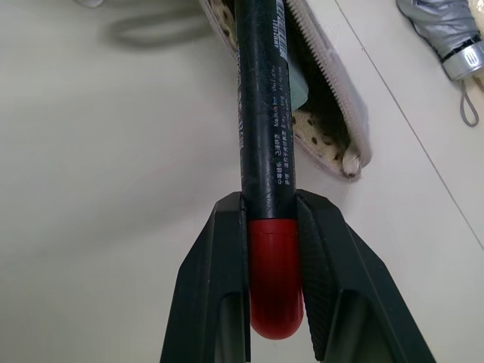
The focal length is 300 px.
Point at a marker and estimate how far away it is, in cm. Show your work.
Location: (266, 145)
Edges: (241, 170), (293, 167)
Size in pixels = √((293 − 241)² + (170 − 167)²) = 52 px
Real size ≈ 1.6 cm
Distance from the camera = focal length × real size ÷ size in pixels = 300 × 1.6 ÷ 52 = 9.2 cm
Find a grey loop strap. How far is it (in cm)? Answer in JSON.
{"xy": [466, 98], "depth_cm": 33.4}
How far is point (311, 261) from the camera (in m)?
0.074
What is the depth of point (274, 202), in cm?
8.6
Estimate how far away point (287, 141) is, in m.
0.094
